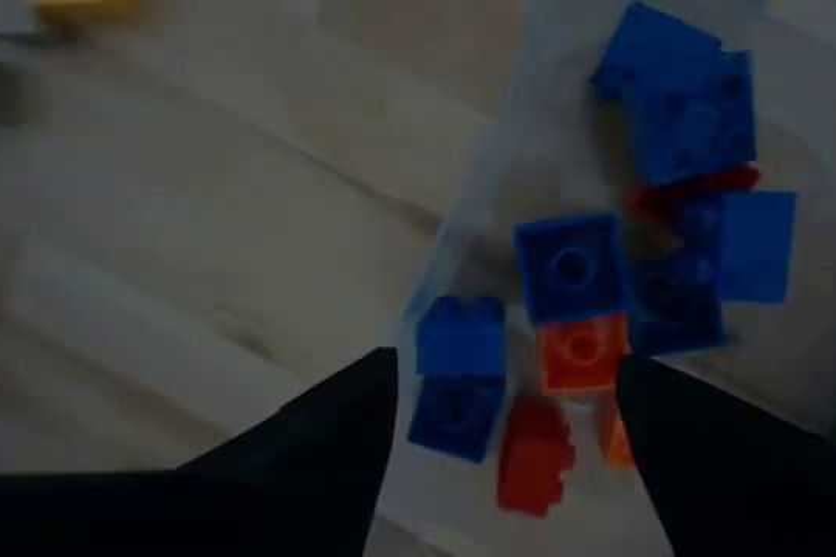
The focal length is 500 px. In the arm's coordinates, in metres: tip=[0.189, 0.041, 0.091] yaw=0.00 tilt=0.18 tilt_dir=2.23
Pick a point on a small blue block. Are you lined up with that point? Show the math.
Small blue block: pixel (570, 248)
Spot straight below the gripper: (517, 301)
Gap right in the picture ≈ 0.017 m
Gap up in the picture ≈ 0.018 m
Picture right, in the arm's axes = (cos(yaw), sin(yaw)) = (cos(0.00), sin(0.00)) = (1.000, 0.000)
Picture up, in the arm's axes = (-sin(yaw), cos(yaw)) = (0.000, 1.000)
Move = gap right * picture right + gap up * picture up = 0.017 * (1.000, 0.000) + 0.018 * (0.000, 1.000) = (0.017, 0.018) m
New position = tip + move = (0.189, 0.041) + (0.017, 0.018) = (0.206, 0.059) m
Distance to move = sqrt(0.017^2 + 0.018^2) = 0.025 m
Lined up (within 0.02 m)? 0.025 >= 0.02, so no
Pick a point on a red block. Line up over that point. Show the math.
Red block: pixel (539, 451)
Spot straight below the gripper: (517, 301)
Gap right in the picture ≈ 0.010 m
Gap up in the picture ≈ -0.058 m
Picture right, in the arm's axes = (cos(yaw), sin(yaw)) = (cos(0.00), sin(0.00)) = (1.000, 0.000)
Picture up, in the arm's axes = (-sin(yaw), cos(yaw)) = (0.000, 1.000)
Move = gap right * picture right + gap up * picture up = 0.010 * (1.000, 0.000) + (-0.058) * (0.000, 1.000) = (0.010, -0.058) m
New position = tip + move = (0.189, 0.041) + (0.010, -0.058) = (0.199, -0.017) m
Distance to move = sqrt(0.010^2 + (-0.058)^2) = 0.059 m
Lined up to begin with (within 0.02 m)? 0.059 >= 0.02, so no
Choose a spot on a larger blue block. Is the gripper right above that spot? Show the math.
Larger blue block: pixel (459, 330)
Spot straight below the gripper: (517, 301)
Gap right in the picture ≈ -0.020 m
Gap up in the picture ≈ -0.014 m
Picture right, in the arm's axes = (cos(yaw), sin(yaw)) = (cos(0.00), sin(0.00)) = (1.000, 0.000)
Picture up, in the arm's axes = (-sin(yaw), cos(yaw)) = (0.000, 1.000)
Move = gap right * picture right + gap up * picture up = -0.020 * (1.000, 0.000) + (-0.014) * (0.000, 1.000) = (-0.020, -0.014) m
New position = tip + move = (0.189, 0.041) + (-0.020, -0.014) = (0.169, 0.027) m
Distance to move = sqrt((-0.020)^2 + (-0.014)^2) = 0.024 m
Lined up (within 0.02 m)? 0.024 >= 0.02, so no
